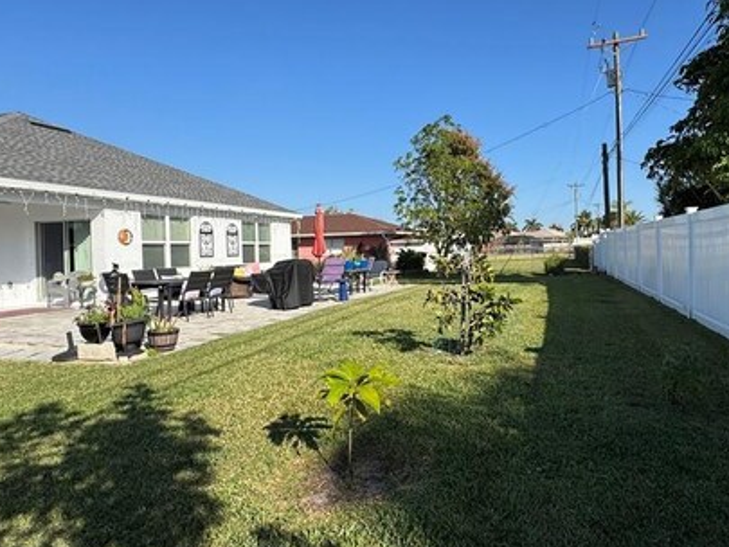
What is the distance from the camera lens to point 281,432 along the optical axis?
4.62 m

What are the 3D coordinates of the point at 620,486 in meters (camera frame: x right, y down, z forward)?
(1.47, 1.22, 3.24)

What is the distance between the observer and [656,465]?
3484 millimetres

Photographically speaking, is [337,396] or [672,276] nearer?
[337,396]

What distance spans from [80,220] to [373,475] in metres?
13.2

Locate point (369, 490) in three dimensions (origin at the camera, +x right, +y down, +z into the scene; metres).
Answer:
(0.05, 1.30, 3.60)

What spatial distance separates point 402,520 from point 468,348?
4114 mm

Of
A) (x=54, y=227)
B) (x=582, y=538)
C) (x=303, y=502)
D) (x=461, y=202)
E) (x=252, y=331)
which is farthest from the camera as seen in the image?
(x=461, y=202)

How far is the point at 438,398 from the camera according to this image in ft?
17.1

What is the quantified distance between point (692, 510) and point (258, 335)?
7.52 m

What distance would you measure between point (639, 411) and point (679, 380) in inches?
16.4

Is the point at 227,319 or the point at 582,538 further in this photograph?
the point at 227,319

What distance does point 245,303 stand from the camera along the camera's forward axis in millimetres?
15241

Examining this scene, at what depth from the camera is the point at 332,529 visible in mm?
3111

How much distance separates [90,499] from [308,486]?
123 centimetres

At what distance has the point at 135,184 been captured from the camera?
52.8 feet

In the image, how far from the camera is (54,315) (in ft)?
42.6

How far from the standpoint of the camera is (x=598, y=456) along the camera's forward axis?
370 cm

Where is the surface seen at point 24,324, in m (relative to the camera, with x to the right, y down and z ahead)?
(-6.10, 0.91, 11.49)

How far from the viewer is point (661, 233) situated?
12.0 m

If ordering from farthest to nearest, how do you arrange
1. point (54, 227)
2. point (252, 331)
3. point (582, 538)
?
1. point (54, 227)
2. point (252, 331)
3. point (582, 538)

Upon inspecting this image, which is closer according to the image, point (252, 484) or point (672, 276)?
point (252, 484)

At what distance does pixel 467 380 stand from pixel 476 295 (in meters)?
1.33
